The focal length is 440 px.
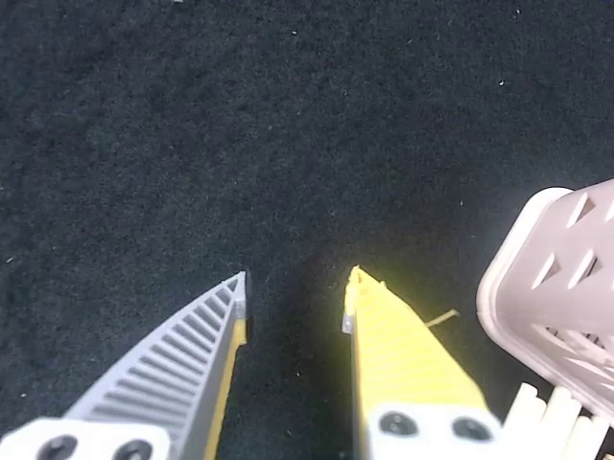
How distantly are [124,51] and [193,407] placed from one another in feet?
0.472

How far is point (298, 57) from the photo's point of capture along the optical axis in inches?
7.01

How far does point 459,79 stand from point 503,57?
24mm

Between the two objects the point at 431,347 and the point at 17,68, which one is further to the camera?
the point at 17,68

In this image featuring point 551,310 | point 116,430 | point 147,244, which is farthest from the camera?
point 147,244

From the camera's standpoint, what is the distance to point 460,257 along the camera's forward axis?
0.173 metres

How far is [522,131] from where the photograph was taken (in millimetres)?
186

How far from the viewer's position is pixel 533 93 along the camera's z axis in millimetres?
190

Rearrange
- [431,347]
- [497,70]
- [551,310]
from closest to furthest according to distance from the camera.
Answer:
1. [431,347]
2. [551,310]
3. [497,70]

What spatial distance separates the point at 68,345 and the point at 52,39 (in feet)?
0.373

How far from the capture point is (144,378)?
0.082 meters

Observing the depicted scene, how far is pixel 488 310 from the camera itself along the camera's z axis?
164mm

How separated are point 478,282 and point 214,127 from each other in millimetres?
120

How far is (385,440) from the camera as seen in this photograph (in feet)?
0.243

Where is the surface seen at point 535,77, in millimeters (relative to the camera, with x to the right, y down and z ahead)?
(104, -64, 191)

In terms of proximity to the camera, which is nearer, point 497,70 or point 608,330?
point 608,330

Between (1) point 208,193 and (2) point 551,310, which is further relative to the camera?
(1) point 208,193

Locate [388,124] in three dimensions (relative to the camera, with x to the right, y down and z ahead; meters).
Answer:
(0.037, -0.041, 0.178)

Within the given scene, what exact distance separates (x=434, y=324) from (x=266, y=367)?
66mm

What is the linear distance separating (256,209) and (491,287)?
9.4 centimetres

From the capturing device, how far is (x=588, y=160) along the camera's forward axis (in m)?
0.188

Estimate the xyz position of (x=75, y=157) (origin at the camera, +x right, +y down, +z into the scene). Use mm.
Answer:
(-81, -24, 160)

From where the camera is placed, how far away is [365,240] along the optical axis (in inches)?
6.67
